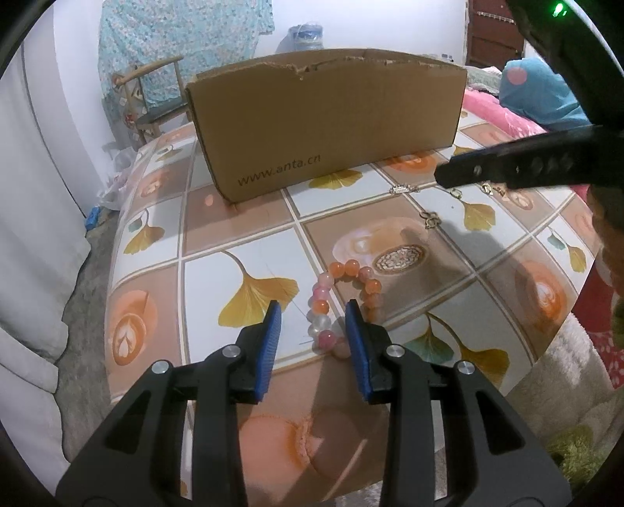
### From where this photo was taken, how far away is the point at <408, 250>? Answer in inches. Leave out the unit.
6.3

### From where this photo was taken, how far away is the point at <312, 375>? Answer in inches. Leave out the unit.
4.3

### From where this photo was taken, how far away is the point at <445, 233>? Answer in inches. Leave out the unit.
6.6

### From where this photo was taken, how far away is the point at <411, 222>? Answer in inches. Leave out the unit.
7.0

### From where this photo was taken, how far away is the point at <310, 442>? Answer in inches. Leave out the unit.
3.4

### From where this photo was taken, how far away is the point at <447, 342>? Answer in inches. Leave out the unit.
4.4

